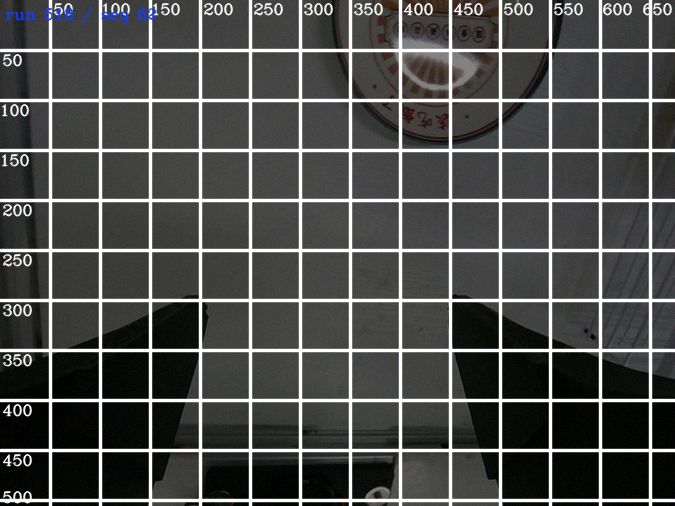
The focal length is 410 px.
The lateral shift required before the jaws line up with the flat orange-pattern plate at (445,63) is 8.8 cm to the right.
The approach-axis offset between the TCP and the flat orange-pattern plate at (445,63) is 23.6 cm.
